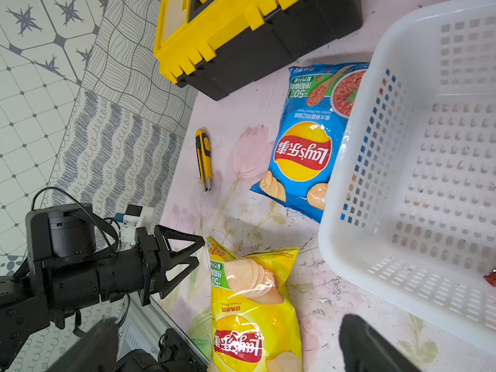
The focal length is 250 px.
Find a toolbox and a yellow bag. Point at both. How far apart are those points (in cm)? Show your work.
Toolbox: at (243, 20), depth: about 37.7 cm
Yellow bag: at (255, 326), depth: about 34.7 cm
Difference in the image plane: about 41.5 cm
Depth difference = 37.7 - 34.7 = 3.0 cm
Total distance = sqrt(difference in the image plane^2 + depth difference^2) = sqrt(41.5^2 + 3.0^2) = 41.6 cm
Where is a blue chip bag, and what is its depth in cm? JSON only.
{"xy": [323, 85], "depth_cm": 34.4}
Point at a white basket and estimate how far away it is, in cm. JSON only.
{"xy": [464, 150], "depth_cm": 28.6}
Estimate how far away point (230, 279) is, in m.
0.354
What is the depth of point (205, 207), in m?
0.561
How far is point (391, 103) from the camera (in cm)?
29.1
